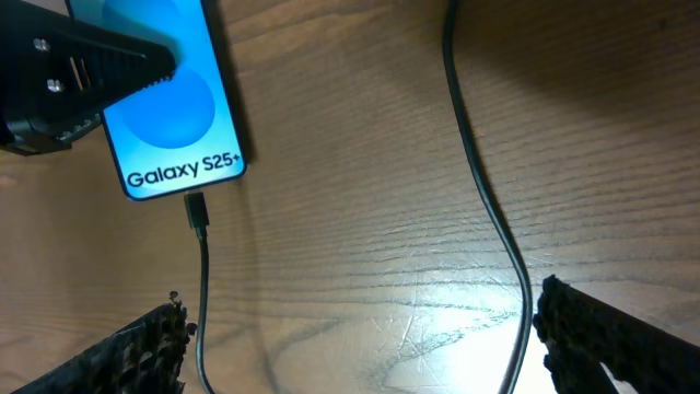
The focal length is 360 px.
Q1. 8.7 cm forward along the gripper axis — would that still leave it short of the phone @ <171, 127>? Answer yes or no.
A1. yes

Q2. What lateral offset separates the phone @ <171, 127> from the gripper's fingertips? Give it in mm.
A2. left by 111

